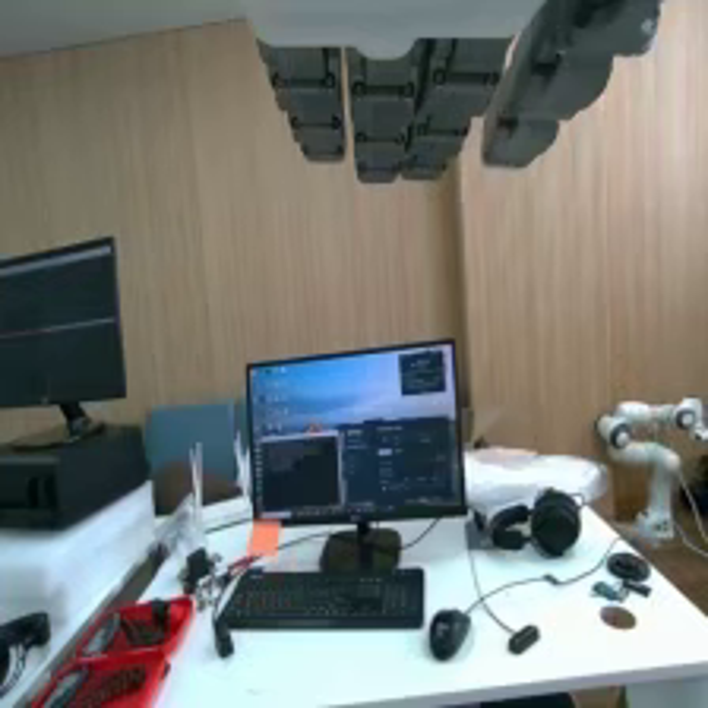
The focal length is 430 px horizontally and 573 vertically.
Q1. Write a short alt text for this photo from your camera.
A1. A white desk with a computer set up on it stands before a wood-panelled wall, with a white robot arm off to the right.

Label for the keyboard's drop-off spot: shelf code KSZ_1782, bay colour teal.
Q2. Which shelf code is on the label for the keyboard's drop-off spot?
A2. The shelf code is KSZ_1782.

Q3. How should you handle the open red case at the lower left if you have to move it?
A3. Keep it level and lift it gently with support underneath, so that the things inside don't spill out.

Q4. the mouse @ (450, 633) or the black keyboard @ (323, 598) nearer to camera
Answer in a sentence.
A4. The mouse is the nearer one.

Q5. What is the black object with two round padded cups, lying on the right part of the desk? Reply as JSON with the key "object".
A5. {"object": "headphones"}

